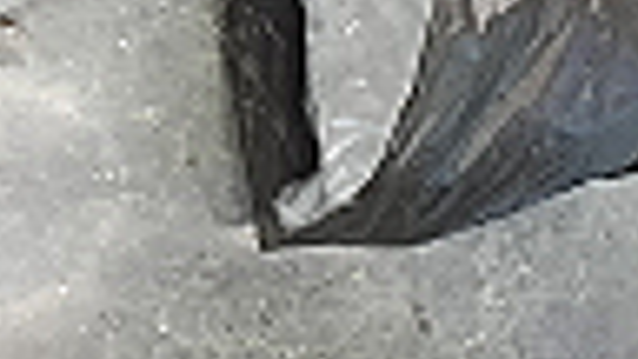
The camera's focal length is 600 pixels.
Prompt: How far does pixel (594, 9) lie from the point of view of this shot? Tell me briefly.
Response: About 25.0 cm from the camera.

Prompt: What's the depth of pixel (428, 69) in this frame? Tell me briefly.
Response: Estimated at 22.8 cm.

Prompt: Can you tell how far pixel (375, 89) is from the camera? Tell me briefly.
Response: It's roughly 25.6 cm from the lens.

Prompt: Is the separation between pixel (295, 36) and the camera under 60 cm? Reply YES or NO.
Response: YES

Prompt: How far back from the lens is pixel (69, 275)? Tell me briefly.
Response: It's roughly 41.5 cm from the lens.

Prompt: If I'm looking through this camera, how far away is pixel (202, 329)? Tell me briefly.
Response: It's roughly 44.4 cm from the lens.

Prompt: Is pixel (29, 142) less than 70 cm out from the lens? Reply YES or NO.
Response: YES

